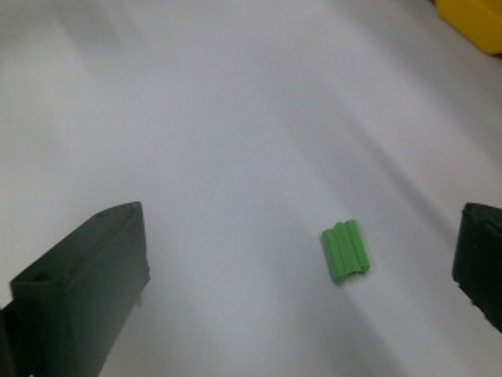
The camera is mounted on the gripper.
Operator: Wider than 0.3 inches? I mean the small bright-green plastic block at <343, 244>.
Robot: Yes.
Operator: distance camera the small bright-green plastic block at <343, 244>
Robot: The small bright-green plastic block at <343, 244> sits about 16.7 centimetres away.
